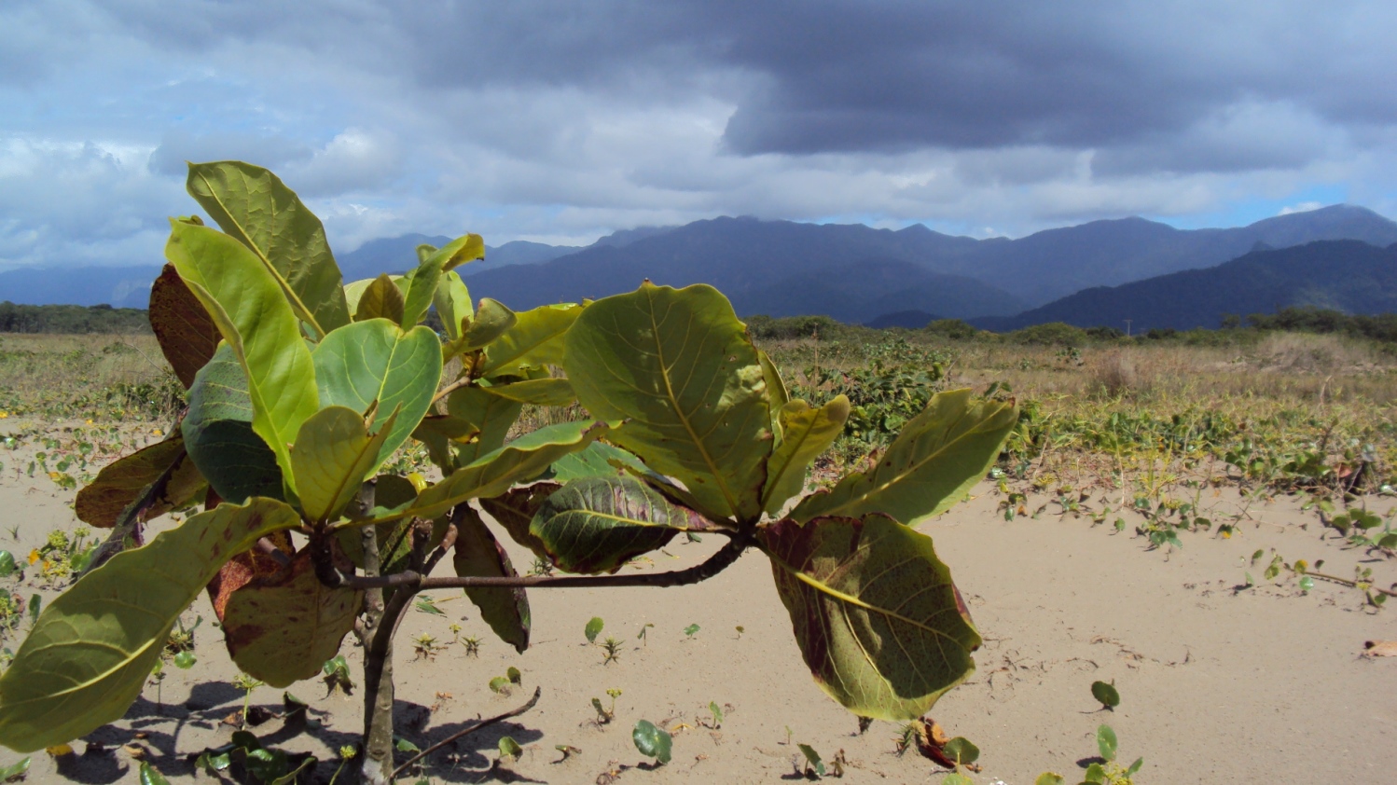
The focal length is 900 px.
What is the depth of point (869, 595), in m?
0.775
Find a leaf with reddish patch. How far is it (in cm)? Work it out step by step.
Pixel: (871, 612)
Edge pixels: (790, 520), (940, 693)
Size in pixels = √((940 - 790)² + (693 - 520)²) = 229 px
Real size ≈ 19.8 cm
Distance = focal length × real size / size in pixels = 900 × 19.8 / 229 = 77.8 cm
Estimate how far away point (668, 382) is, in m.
0.736
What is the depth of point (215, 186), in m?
0.847
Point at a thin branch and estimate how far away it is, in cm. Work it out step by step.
Pixel: (563, 580)
Edge pixels: (333, 585), (748, 546)
Size in pixels = √((748 - 333)² + (585 - 546)²) = 417 px
Real size ≈ 40.6 cm
Distance = focal length × real size / size in pixels = 900 × 40.6 / 417 = 87.6 cm
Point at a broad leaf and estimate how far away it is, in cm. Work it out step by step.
Pixel: (252, 330)
Edge pixels: (199, 227), (294, 487)
Size in pixels = √((294 - 199)² + (487 - 227)²) = 277 px
Real size ≈ 23.6 cm
Distance = focal length × real size / size in pixels = 900 × 23.6 / 277 = 76.7 cm
